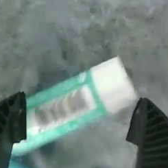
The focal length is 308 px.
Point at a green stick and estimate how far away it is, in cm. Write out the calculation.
Location: (67, 107)
Opposite edges: (57, 84), (77, 128)
Apparent size = √((77 − 57)² + (128 − 84)²) = 48 px
Physical size ≈ 2.0 cm
Distance = focal length × physical size ÷ apparent size = 308 × 2.0 ÷ 48 = 12.8 cm
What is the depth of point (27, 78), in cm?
14.1
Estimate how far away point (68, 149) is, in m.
0.142
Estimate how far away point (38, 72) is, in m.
0.140
